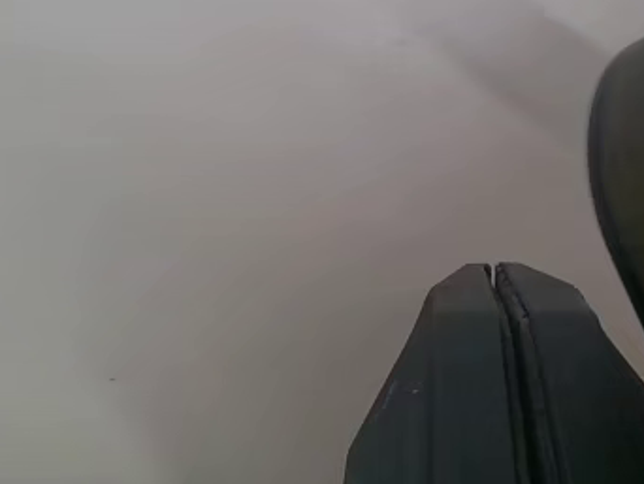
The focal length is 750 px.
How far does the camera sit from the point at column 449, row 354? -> 7.0 centimetres
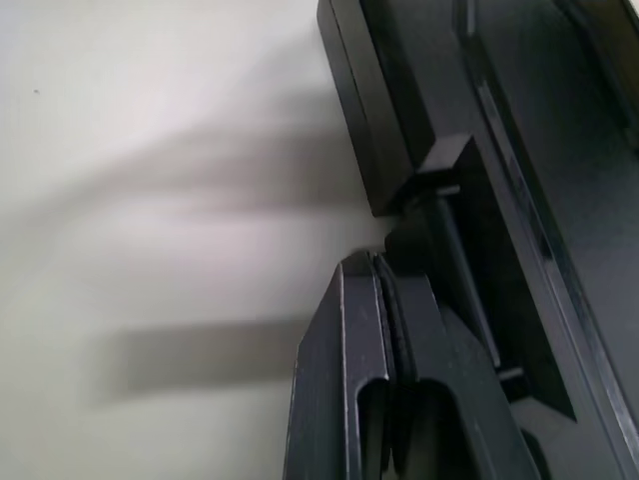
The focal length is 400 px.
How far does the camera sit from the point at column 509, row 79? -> 8.1 centimetres
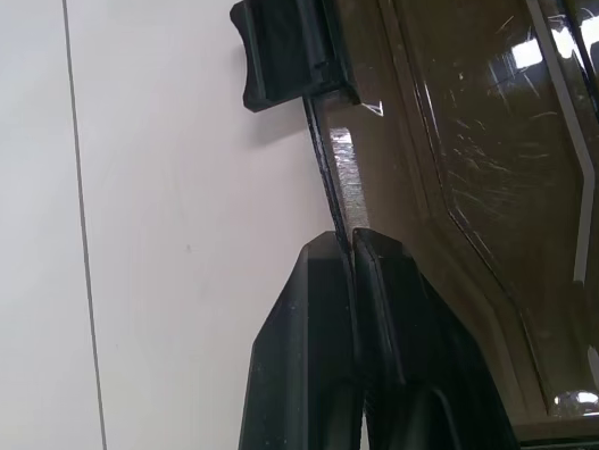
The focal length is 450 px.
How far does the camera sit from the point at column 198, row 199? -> 14.5 centimetres
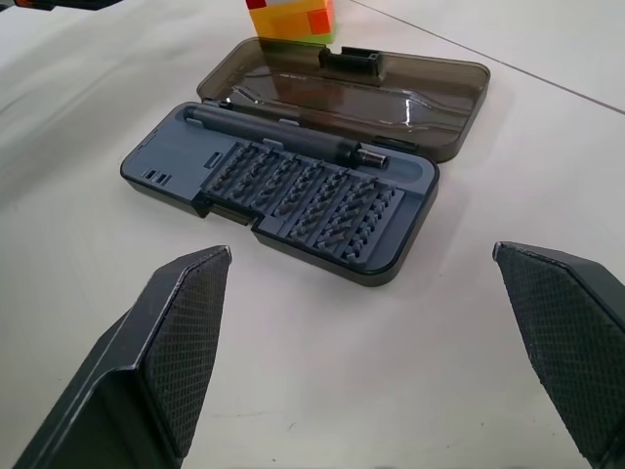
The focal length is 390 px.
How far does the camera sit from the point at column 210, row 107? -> 27.8 centimetres
